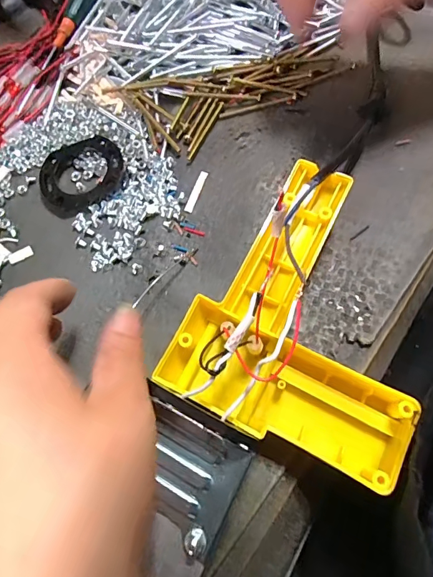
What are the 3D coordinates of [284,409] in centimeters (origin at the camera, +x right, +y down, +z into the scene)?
(3.4, 6.1, 21.2)

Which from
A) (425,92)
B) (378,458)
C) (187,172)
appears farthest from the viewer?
(425,92)

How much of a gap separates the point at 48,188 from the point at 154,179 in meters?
0.071

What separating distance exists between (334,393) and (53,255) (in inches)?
7.27

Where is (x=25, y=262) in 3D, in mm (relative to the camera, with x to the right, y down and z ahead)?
(-121, -17, 254)

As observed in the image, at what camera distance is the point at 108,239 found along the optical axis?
0.834 feet

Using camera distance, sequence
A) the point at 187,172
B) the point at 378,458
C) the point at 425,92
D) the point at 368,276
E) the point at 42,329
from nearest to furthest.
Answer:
1. the point at 42,329
2. the point at 378,458
3. the point at 368,276
4. the point at 187,172
5. the point at 425,92

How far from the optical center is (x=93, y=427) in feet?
0.433

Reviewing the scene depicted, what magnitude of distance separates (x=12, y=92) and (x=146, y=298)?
202 millimetres

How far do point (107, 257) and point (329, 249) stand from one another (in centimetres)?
13.6

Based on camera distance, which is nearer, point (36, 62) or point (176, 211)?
point (176, 211)

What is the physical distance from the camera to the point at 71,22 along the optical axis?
313mm

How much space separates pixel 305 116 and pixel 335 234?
0.094 m

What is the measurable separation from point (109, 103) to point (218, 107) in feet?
0.266

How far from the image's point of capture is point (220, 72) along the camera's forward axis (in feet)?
0.968

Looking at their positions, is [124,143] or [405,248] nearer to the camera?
[405,248]

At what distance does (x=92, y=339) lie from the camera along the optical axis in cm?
23.4

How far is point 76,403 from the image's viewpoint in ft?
0.442

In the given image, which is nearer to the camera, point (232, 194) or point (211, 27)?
point (232, 194)

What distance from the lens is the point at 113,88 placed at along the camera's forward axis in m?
0.293

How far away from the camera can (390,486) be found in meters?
0.177

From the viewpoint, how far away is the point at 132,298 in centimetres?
24.2

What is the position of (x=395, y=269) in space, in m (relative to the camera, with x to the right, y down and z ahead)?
(0.106, -0.011, 0.240)
